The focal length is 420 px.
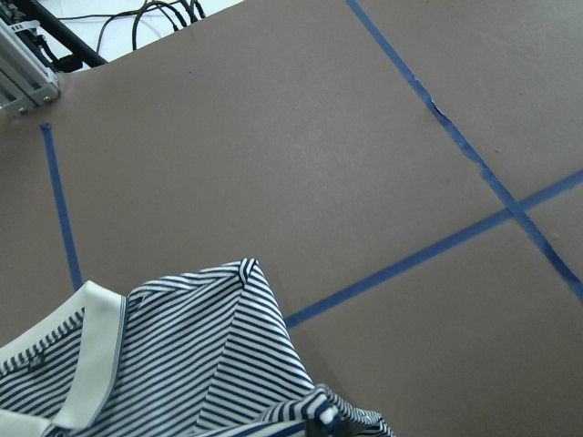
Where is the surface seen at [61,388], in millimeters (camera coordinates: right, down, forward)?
(-203, 150, 368)

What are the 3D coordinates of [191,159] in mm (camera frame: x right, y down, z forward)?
(-108, -62, 452)

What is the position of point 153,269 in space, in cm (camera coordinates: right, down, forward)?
(-13.4, 5.1, 40.5)

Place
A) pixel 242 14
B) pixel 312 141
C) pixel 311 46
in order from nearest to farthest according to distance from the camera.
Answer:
pixel 312 141, pixel 311 46, pixel 242 14

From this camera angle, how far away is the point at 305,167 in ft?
1.396

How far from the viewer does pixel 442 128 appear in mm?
420

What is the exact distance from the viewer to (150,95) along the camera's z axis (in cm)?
50.2

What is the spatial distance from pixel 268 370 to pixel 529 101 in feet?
1.172

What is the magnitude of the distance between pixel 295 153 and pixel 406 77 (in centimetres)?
14.8

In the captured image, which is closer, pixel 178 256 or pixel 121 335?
pixel 121 335

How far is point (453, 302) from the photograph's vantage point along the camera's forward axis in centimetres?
34.8

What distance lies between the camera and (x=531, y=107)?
1.356 ft

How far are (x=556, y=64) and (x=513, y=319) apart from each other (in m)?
0.274

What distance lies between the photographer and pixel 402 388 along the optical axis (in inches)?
12.87

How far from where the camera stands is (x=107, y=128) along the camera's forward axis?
19.32 inches

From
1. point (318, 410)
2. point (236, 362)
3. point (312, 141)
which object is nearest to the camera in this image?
point (318, 410)

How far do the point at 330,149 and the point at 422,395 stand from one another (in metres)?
0.240

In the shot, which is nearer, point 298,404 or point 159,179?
point 298,404

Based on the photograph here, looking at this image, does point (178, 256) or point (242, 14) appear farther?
point (242, 14)

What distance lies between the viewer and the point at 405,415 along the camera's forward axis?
0.319 m

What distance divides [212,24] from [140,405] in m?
0.446

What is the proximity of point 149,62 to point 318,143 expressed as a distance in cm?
25.4

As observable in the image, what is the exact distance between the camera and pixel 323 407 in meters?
0.271
